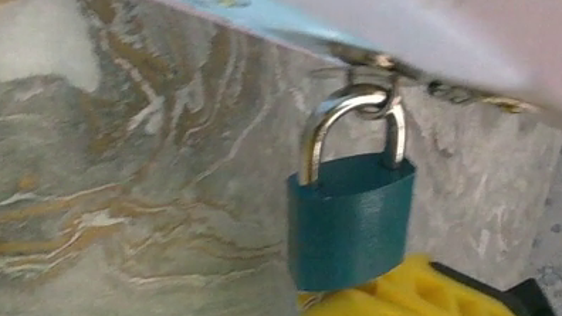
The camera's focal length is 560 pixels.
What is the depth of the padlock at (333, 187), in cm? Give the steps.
Real size ≈ 2.4 cm
Edges: (288, 187), (412, 187)
Size in the image = 412 − 288 = 124 px
Distance = focal length × real size ÷ size in the image = 560 × 2.4 ÷ 124 = 10.8 cm
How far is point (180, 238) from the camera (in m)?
0.131
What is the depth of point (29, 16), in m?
0.087
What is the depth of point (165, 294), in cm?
13.2
